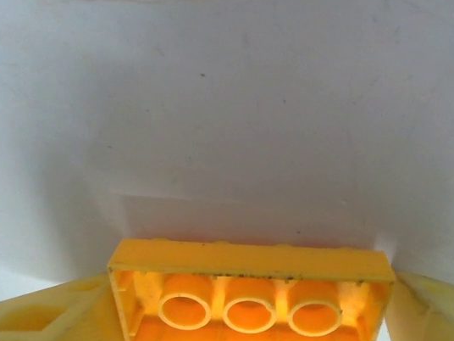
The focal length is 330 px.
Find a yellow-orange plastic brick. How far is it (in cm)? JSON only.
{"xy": [214, 299], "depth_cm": 8.4}
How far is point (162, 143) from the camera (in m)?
0.07
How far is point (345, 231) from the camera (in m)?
0.08
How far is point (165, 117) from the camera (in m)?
0.07
